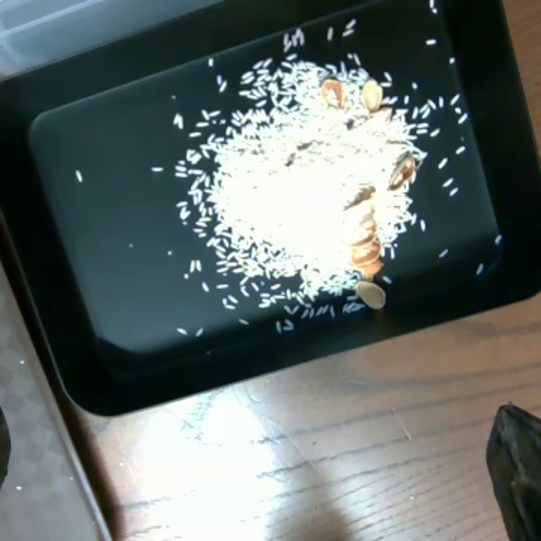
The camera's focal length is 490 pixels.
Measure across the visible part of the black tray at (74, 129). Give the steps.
Physical size ≈ 27.8 cm
Opposite edges: (8, 254), (524, 107)
Apparent size = √((524 - 8)² + (254 - 107)²) = 537 px
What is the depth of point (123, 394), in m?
0.288
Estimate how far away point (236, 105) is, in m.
0.282
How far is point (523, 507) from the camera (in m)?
0.084
